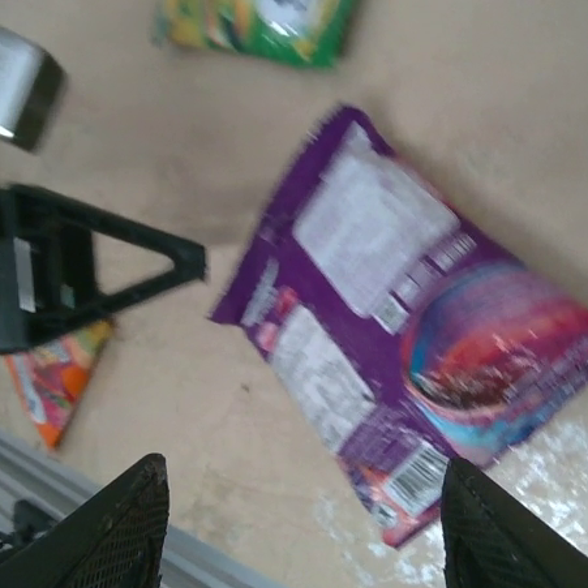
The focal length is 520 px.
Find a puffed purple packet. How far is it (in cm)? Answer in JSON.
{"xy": [411, 335], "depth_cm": 20.1}
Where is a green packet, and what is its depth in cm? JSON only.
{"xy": [286, 31], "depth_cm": 26.7}
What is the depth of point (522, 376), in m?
0.18
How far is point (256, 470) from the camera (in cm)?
30.4
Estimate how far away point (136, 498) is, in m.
0.08
